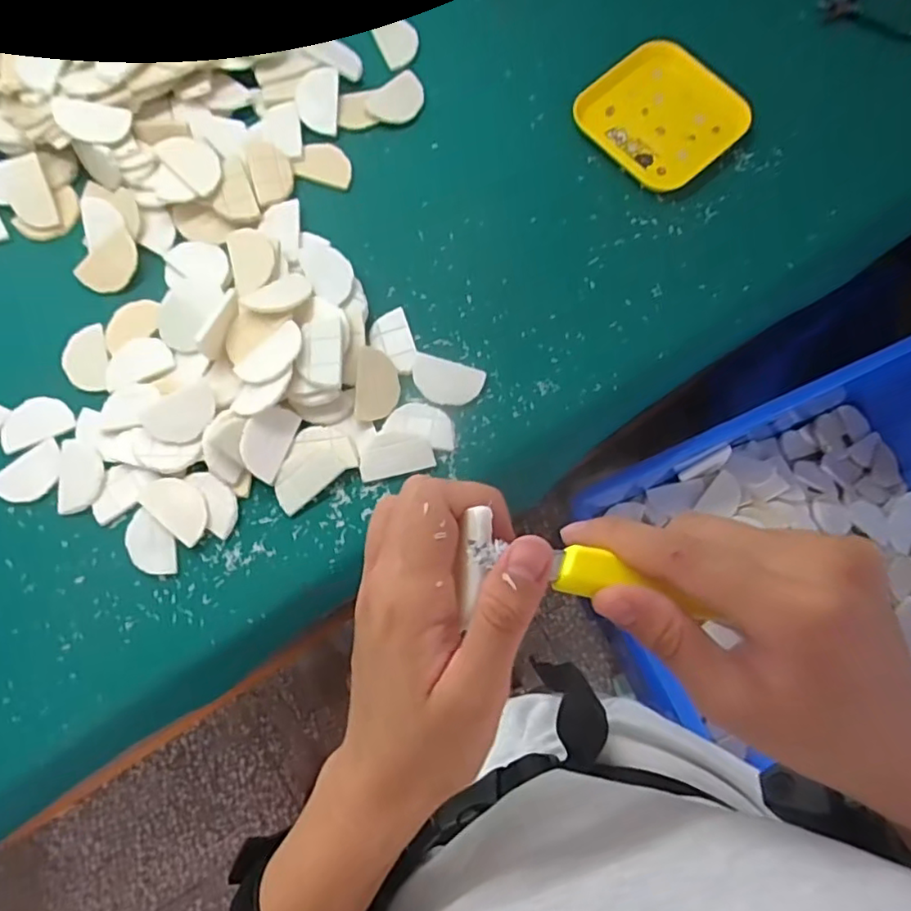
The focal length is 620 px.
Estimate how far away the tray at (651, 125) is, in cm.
64.0
